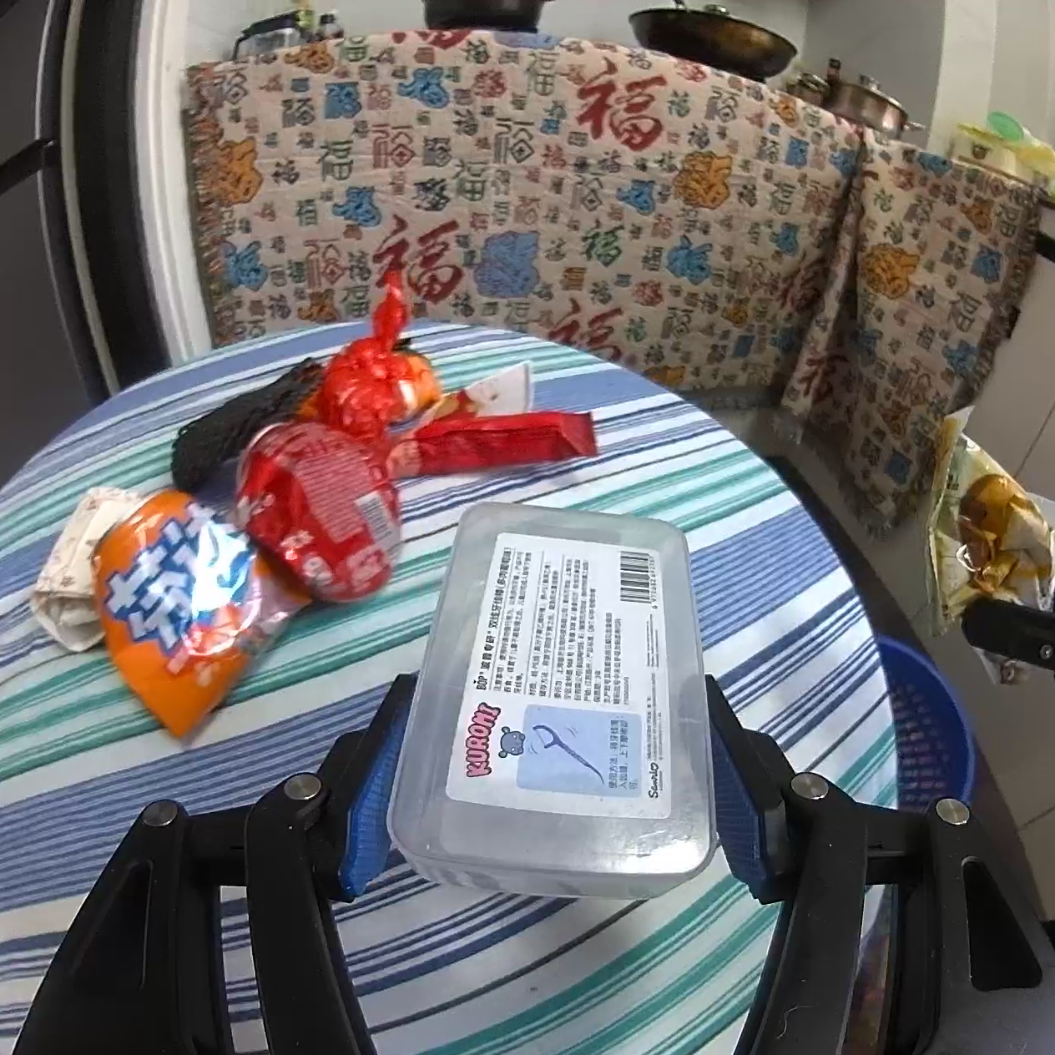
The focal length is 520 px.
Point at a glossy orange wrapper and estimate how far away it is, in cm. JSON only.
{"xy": [182, 608], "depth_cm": 16.0}
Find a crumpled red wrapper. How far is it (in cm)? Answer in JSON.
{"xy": [324, 509], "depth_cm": 20.8}
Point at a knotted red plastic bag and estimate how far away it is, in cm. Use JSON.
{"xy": [373, 383], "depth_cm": 27.9}
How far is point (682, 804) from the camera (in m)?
0.09
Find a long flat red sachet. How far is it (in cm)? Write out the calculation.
Pixel: (500, 441)
Opposite edges: (491, 416), (496, 468)
Apparent span = sqrt((496 - 491)**2 + (468 - 416)**2) = 52 px
True span ~ 3.0 cm
Distance from the camera = focal length * true span / apparent span = 520 * 3.0 / 52 = 30.0 cm
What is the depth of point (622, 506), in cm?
30.1
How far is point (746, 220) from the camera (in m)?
0.61
